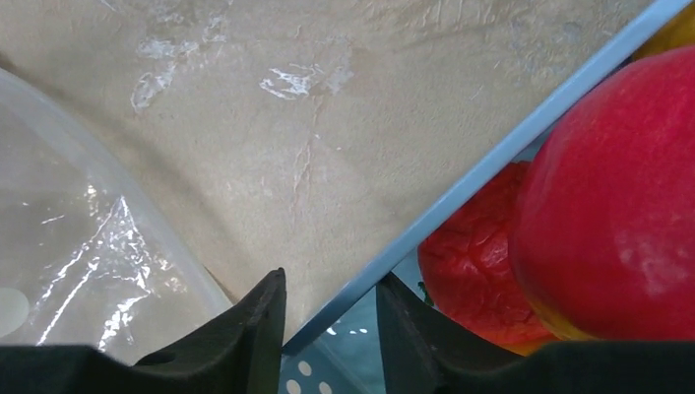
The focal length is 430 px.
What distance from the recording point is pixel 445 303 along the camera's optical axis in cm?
15.4

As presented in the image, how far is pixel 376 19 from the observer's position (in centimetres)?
19.5

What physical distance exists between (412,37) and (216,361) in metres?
0.165

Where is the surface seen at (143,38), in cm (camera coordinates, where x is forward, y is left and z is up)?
(21.8, 10.5, 8.1)

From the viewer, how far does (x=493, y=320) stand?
0.494 feet

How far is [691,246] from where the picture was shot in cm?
7.7

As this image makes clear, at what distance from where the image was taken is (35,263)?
0.190 metres

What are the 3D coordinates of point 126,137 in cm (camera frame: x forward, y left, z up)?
(23.0, 12.1, 3.2)

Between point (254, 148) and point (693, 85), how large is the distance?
175 millimetres

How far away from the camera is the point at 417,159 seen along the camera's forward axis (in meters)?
0.202

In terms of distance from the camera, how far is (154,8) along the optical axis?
214mm

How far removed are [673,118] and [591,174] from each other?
1.7 cm

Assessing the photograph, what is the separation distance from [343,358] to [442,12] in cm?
17.6

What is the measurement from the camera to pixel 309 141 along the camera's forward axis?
0.691 feet

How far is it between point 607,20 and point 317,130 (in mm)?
130

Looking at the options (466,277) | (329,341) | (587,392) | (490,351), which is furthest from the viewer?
(329,341)

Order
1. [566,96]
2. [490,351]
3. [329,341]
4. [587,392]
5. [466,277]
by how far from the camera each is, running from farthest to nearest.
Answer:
[329,341] > [466,277] > [566,96] > [490,351] > [587,392]

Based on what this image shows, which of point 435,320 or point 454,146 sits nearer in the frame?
point 435,320

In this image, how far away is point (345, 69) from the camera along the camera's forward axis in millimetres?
201

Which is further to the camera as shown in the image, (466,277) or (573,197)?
(466,277)

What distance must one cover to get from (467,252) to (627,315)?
0.206 feet

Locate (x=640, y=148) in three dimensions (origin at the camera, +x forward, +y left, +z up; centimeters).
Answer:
(8.6, -5.8, 1.0)

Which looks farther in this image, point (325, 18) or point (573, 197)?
point (325, 18)
